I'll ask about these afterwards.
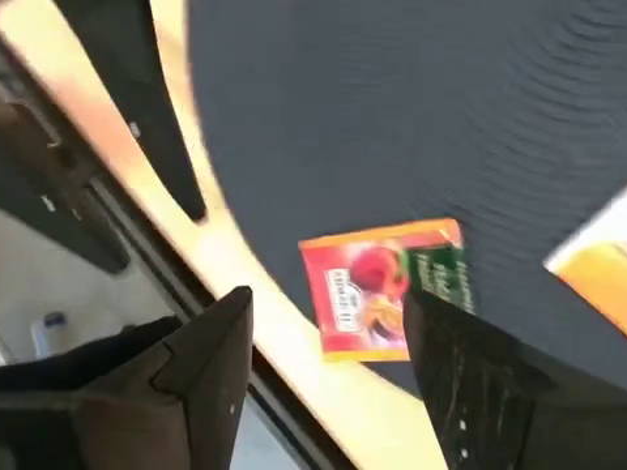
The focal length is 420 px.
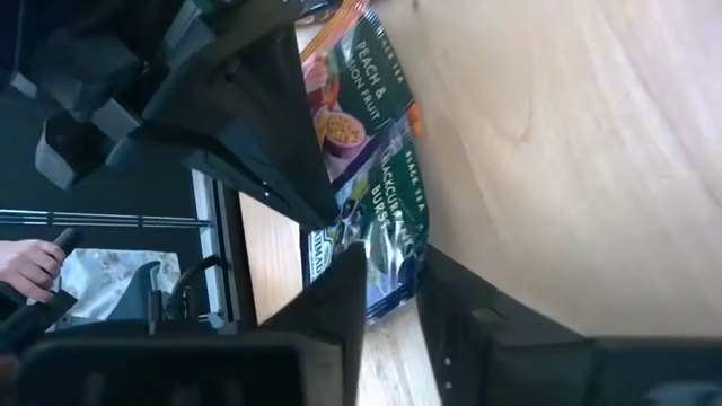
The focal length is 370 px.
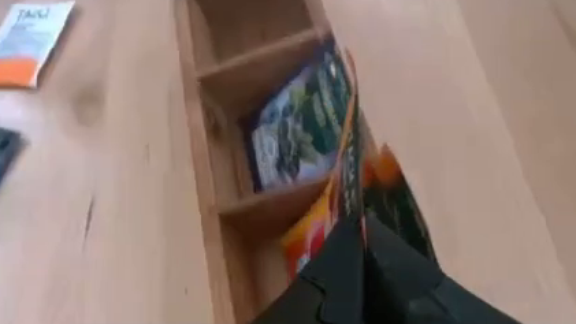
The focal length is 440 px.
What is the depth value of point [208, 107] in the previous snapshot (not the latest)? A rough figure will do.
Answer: 11 cm
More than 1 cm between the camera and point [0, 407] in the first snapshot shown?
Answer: yes
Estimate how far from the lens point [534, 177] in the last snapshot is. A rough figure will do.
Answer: 21 cm
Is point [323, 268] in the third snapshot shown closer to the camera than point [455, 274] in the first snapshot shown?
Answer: yes
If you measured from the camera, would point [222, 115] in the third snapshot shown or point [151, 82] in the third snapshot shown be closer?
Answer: point [222, 115] in the third snapshot shown
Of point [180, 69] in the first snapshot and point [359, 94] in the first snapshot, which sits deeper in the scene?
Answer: point [180, 69] in the first snapshot
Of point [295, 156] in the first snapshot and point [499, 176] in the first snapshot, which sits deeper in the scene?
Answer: point [295, 156] in the first snapshot
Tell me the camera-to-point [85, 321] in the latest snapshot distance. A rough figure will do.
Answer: 24 cm
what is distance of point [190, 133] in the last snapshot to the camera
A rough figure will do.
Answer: 21 cm
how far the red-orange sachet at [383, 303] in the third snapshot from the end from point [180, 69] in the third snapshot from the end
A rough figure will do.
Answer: 17 cm
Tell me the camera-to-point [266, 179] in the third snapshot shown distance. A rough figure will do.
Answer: 22 cm
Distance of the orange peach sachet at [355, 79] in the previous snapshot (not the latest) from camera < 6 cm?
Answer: no
